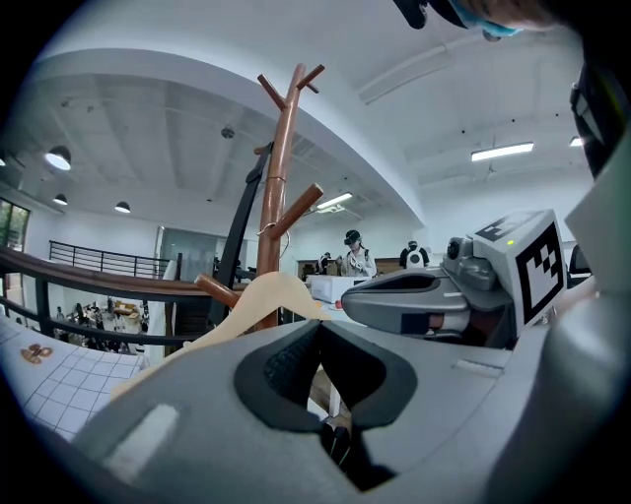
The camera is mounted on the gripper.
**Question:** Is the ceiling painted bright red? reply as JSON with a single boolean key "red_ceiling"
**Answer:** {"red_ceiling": false}

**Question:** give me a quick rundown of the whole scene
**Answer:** Wide fisheye view of a bright white indoor space with a wooden coat stand in the middle and a light wooden hanger just behind the grey gripper. A second grey gripper with a black-and-white marker cube is on the right, and a surface with a white grid pattern is on the left. Behind are a railing overlooking a lower area and a few people, one wearing a headset.

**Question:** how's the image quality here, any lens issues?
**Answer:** Strong fisheye distortion, dark corners, slightly soft

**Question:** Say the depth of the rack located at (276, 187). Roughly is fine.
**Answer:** 0.2 metres.

